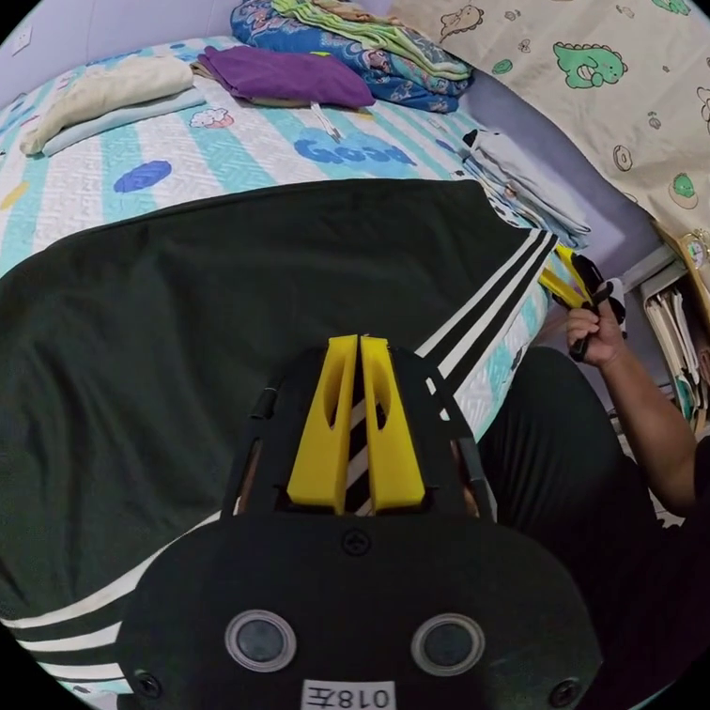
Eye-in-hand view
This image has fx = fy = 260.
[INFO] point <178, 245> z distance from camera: 22cm
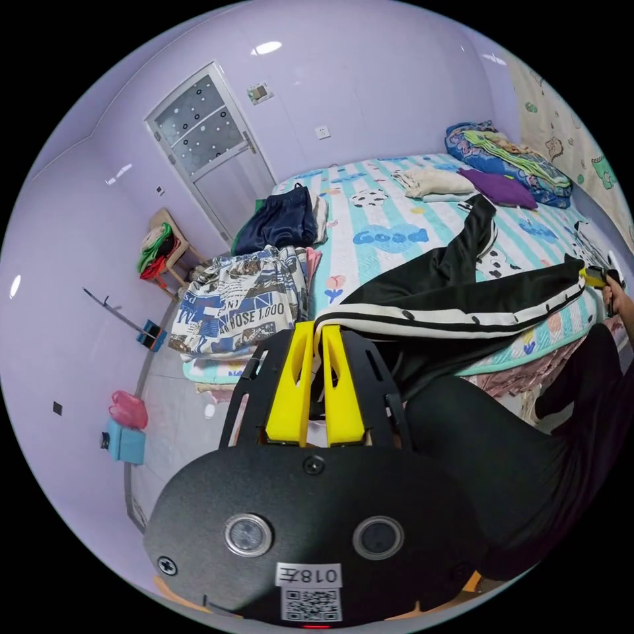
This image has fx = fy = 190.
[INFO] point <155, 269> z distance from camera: 173cm
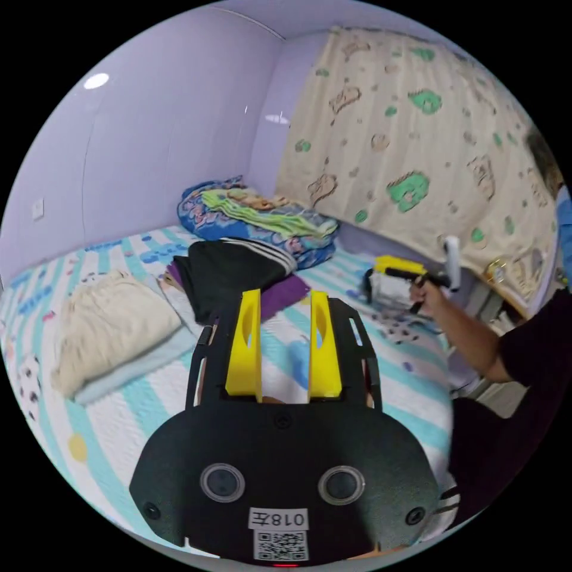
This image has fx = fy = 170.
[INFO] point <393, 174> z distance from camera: 74cm
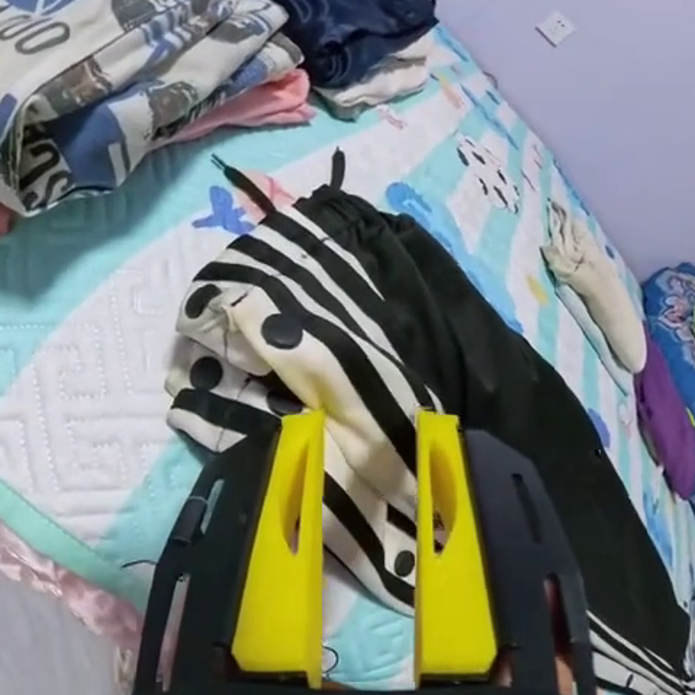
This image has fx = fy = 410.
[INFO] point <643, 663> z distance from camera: 40cm
